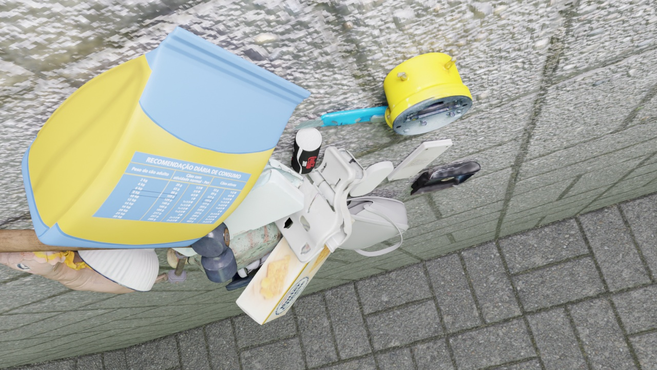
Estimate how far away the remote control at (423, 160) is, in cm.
76.4
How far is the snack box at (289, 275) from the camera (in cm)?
75.7
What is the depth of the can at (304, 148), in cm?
57.4
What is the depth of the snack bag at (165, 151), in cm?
40.4
